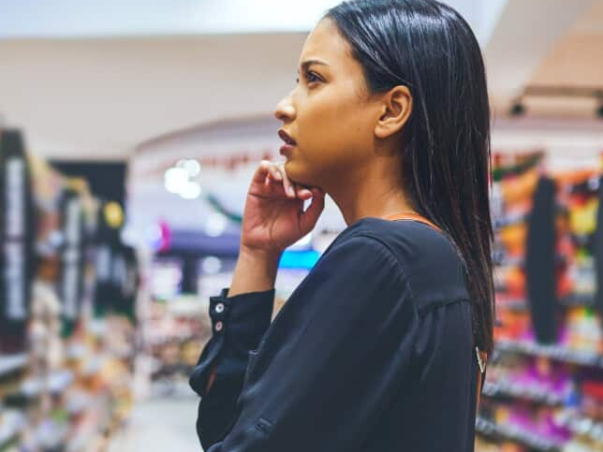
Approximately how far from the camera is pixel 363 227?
926mm

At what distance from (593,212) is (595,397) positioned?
1.08 m

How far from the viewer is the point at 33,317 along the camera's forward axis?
500 centimetres

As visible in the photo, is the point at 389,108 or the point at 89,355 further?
the point at 89,355

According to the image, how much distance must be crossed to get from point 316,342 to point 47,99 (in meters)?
7.26

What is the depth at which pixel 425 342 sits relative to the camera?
0.90 m

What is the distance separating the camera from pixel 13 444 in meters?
4.77

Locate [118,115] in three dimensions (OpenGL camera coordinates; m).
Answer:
(-1.71, 1.03, -8.09)

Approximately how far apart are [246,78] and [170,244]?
14.9m

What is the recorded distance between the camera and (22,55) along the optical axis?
6.34 meters

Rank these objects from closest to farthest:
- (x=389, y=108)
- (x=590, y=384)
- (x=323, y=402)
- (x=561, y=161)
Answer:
(x=323, y=402) → (x=389, y=108) → (x=590, y=384) → (x=561, y=161)

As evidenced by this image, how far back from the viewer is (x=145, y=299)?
14106mm

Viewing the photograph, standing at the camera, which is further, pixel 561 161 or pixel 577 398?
pixel 561 161

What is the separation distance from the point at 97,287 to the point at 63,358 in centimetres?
155

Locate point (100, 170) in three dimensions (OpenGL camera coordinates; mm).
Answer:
(-2427, 670, -10428)

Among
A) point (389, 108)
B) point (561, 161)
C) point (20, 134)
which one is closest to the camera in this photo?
point (389, 108)

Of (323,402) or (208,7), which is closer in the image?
(323,402)

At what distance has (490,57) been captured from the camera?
19.6ft

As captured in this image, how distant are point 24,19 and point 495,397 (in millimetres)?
4298

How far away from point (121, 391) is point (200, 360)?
9345 mm

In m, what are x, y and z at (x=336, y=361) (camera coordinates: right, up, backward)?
(0.03, -0.14, -0.87)

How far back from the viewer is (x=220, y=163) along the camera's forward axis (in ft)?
28.5

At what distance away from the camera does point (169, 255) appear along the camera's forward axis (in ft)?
72.3
